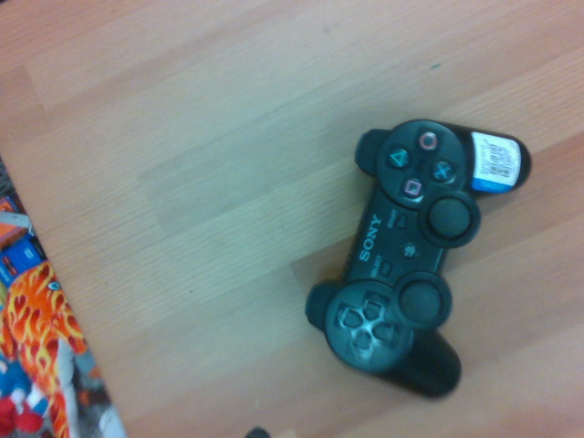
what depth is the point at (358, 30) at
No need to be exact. Roughly 32cm from the viewpoint.
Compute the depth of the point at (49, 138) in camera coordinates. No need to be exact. The point at (49, 138) sits about 33cm away.
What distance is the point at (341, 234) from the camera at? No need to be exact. Approximately 33cm.
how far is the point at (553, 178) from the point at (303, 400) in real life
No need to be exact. Close to 19cm.
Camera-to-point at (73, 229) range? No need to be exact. It's roughly 33cm from the lens.
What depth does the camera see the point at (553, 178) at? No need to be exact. The point at (553, 178) sits about 32cm away.
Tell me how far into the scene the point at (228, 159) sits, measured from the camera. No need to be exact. Close to 33cm.
